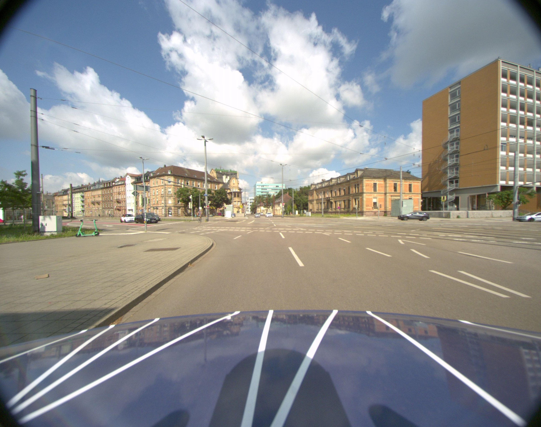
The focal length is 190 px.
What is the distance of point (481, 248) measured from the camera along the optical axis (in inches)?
330

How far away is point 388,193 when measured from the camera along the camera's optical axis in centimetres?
5264

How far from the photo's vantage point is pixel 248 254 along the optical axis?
7826 mm

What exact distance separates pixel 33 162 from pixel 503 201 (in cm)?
7845

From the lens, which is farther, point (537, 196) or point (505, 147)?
point (505, 147)

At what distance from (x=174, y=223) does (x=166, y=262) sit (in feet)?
84.3

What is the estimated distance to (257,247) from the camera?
9.12 meters

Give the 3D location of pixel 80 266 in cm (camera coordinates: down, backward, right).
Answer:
(167, -622, -627)

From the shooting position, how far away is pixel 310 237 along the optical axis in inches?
481

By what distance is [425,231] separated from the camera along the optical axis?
1525cm

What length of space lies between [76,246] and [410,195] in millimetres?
68672

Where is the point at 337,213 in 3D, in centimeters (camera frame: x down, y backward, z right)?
(-81, -6577, 2276)

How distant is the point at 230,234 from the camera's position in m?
15.3

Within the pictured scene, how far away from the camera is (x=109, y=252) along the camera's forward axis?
864cm

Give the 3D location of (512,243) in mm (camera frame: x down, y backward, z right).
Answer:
(1376, -9564, 12140)

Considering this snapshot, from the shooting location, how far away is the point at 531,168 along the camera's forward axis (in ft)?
165

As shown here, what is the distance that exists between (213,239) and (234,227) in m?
8.78

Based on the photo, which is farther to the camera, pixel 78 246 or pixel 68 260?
pixel 78 246

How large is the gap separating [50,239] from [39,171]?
5.48 metres

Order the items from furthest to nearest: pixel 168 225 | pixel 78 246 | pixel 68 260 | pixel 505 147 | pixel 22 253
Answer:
1. pixel 505 147
2. pixel 168 225
3. pixel 78 246
4. pixel 22 253
5. pixel 68 260

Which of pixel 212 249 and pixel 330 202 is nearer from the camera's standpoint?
pixel 212 249

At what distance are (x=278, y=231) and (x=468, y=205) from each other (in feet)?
212

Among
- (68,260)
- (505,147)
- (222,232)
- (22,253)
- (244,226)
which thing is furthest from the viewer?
(505,147)
